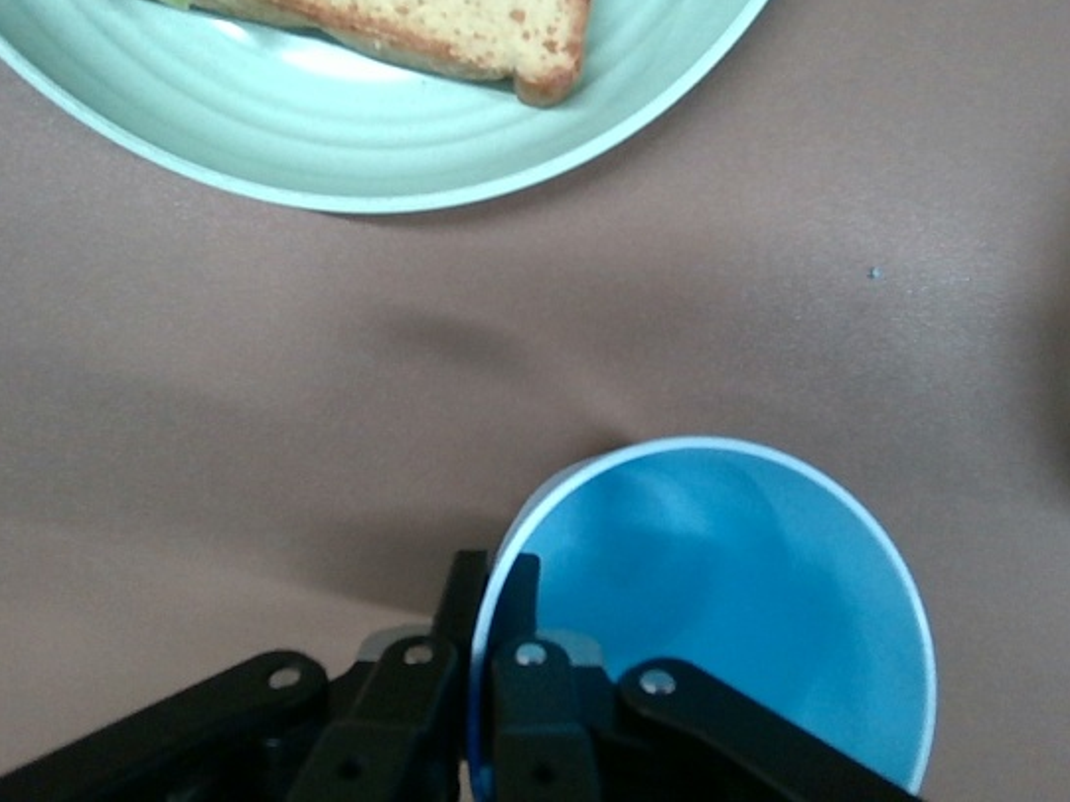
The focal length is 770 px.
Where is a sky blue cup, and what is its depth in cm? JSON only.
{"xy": [717, 554], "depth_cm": 18.5}
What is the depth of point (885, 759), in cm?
13.6
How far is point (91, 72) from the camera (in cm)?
16.0
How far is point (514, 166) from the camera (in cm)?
16.2
